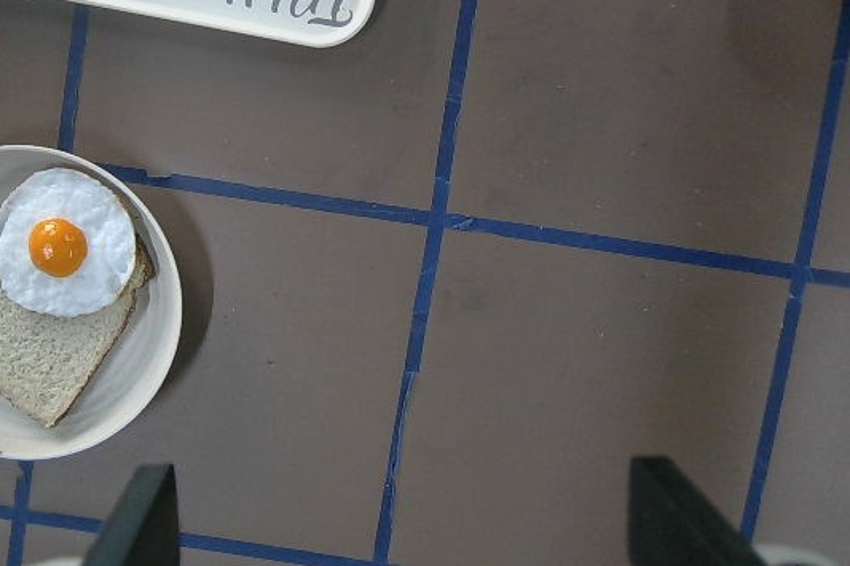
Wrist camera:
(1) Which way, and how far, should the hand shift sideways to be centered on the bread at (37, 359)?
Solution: Maybe 8.2 in left.
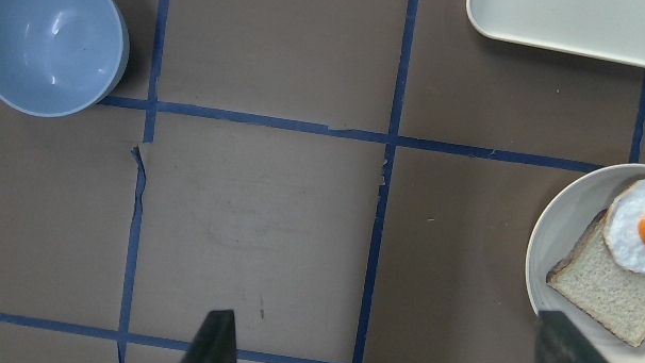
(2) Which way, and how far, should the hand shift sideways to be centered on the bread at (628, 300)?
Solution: Maybe 10.3 in right.
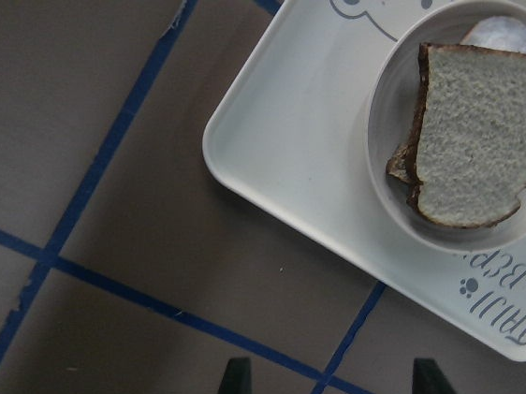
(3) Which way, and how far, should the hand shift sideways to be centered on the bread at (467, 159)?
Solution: Maybe 4.3 in right.
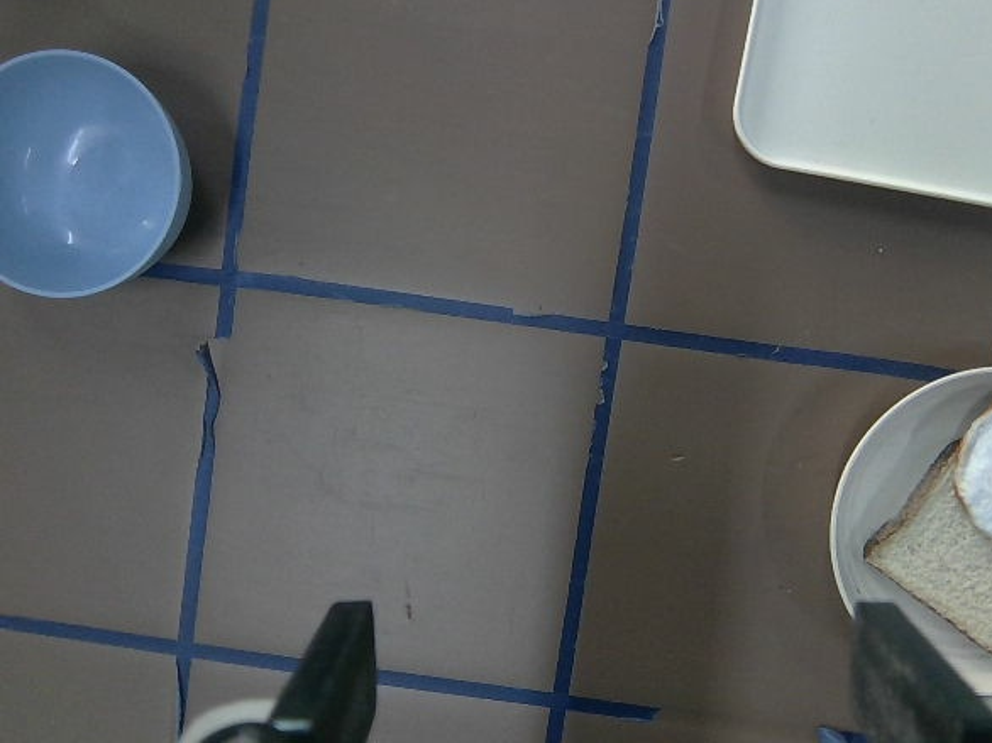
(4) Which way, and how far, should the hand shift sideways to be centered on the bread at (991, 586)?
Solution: Maybe 10.0 in right.
